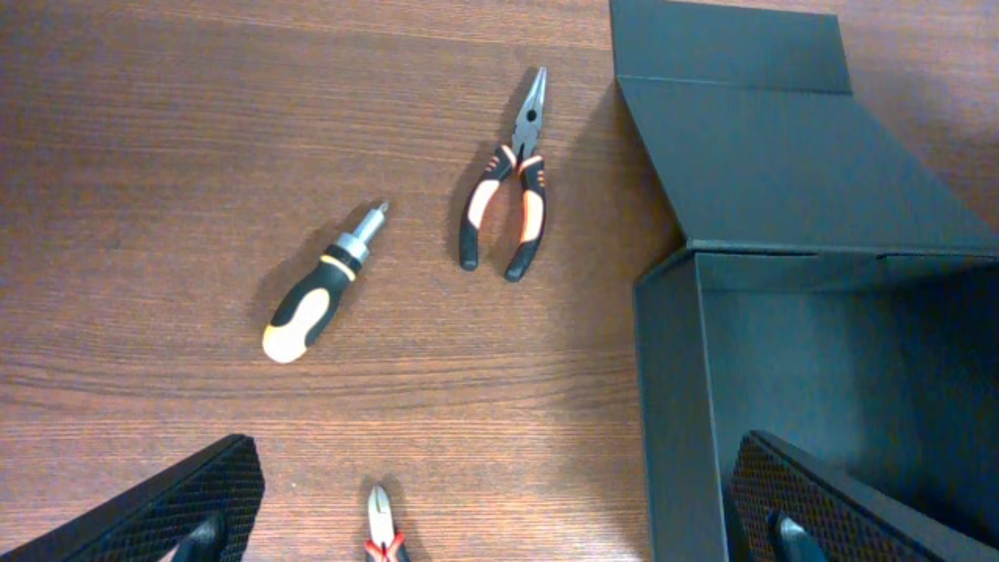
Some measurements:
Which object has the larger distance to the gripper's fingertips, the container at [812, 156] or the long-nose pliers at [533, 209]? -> container
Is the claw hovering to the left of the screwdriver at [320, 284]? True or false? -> False.
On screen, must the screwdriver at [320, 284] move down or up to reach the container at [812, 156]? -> up
